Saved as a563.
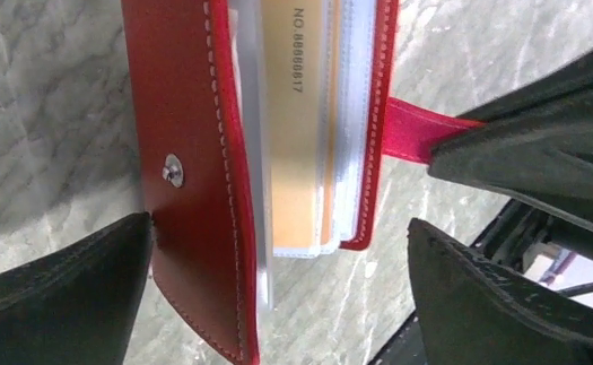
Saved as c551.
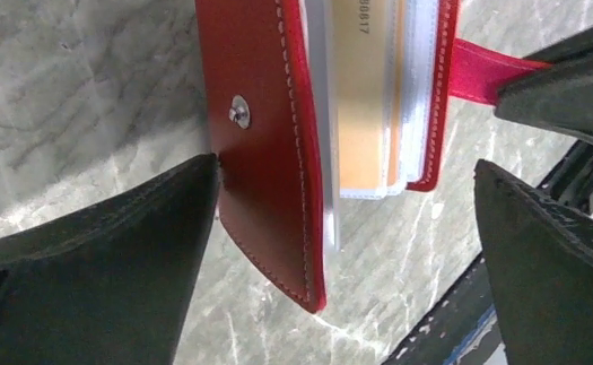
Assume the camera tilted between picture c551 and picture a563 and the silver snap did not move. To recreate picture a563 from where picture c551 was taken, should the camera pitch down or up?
Up.
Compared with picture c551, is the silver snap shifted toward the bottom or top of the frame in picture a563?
Bottom.
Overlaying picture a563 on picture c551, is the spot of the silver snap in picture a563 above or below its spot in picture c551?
Below.
